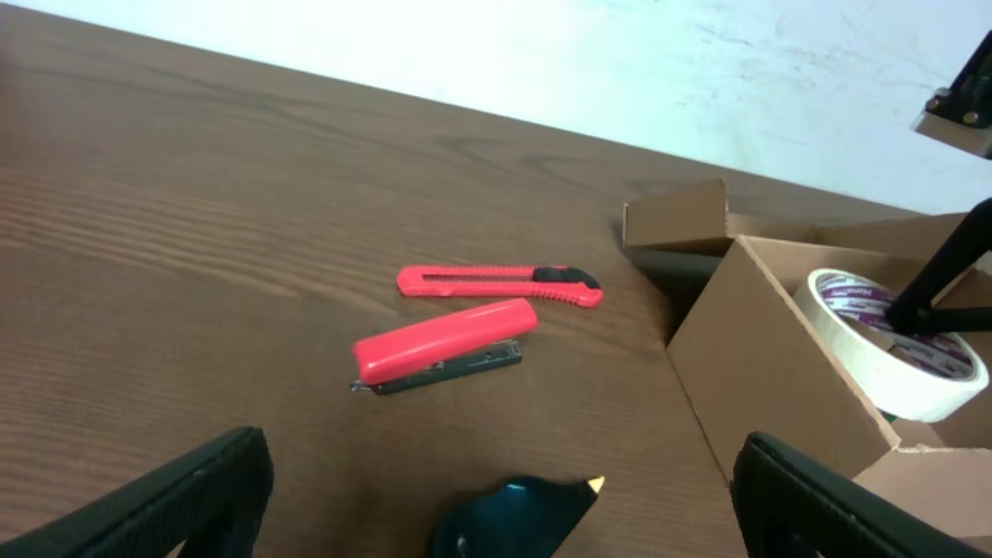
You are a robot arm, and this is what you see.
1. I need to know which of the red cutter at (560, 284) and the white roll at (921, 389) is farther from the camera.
red cutter
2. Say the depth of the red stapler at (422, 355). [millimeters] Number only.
264
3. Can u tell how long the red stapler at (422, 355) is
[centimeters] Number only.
10
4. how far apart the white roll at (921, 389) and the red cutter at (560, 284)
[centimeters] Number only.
21
